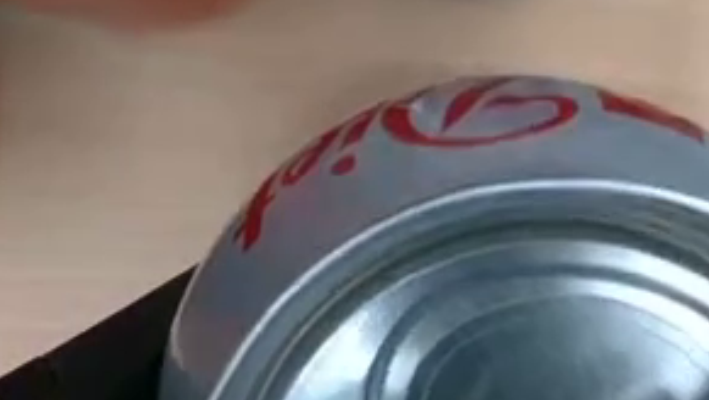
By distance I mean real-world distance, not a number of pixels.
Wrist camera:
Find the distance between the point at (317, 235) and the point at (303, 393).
About 13 mm
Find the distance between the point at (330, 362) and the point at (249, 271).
About 11 mm
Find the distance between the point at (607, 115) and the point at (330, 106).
About 110 mm
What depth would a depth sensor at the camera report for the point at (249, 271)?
About 71 mm
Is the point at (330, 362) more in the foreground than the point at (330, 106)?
Yes
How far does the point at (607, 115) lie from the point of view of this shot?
About 71 mm
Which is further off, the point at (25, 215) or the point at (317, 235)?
The point at (25, 215)
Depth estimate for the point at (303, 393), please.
About 66 mm
